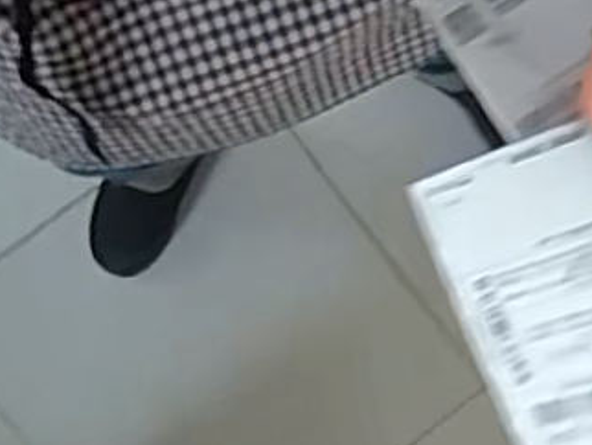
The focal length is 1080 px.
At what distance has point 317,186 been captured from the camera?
1369 mm

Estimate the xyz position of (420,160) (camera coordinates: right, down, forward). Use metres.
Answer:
(0.157, -0.078, 1.372)

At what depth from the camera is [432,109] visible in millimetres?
1375

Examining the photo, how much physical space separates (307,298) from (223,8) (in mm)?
664

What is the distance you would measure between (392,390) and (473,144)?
326mm

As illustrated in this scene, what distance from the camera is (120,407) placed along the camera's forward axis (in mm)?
1356

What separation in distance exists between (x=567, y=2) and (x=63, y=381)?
3.488ft

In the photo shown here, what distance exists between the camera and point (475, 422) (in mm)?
1362

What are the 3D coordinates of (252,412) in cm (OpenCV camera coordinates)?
(-5.3, 23.6, 133.9)

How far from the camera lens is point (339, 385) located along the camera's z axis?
1.321m

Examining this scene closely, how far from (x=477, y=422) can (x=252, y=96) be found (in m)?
0.712

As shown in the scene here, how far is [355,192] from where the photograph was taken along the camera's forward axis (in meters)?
1.368

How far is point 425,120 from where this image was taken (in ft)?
4.513

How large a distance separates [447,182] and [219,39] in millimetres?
375

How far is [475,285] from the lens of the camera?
413 mm

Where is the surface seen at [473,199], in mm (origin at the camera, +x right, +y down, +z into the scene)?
(67, -9, 409)

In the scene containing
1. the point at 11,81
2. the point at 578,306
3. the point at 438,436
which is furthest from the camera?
the point at 438,436

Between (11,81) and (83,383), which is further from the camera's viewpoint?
(83,383)

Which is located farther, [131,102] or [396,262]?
[396,262]

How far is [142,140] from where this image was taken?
81.4 centimetres

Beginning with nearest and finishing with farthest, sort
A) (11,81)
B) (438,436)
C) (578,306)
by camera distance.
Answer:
1. (578,306)
2. (11,81)
3. (438,436)

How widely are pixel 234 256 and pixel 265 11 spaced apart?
0.664m

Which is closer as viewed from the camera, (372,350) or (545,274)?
(545,274)
